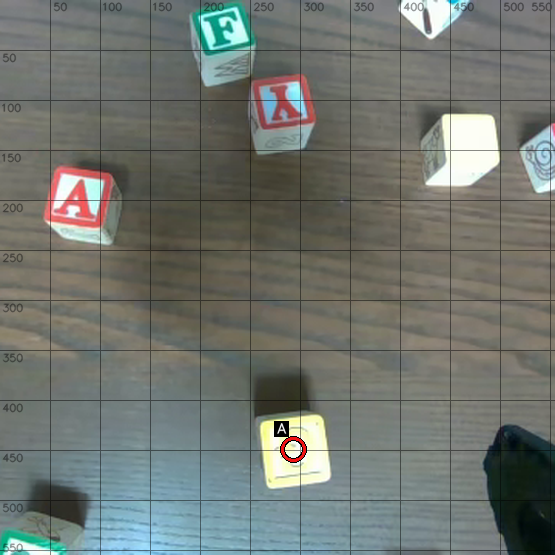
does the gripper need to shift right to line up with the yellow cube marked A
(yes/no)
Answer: Yes
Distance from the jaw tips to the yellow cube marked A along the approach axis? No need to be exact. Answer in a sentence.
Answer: Looking down the gripper's axis, the fingertips are behind the yellow cube marked A by 10 centimetres.
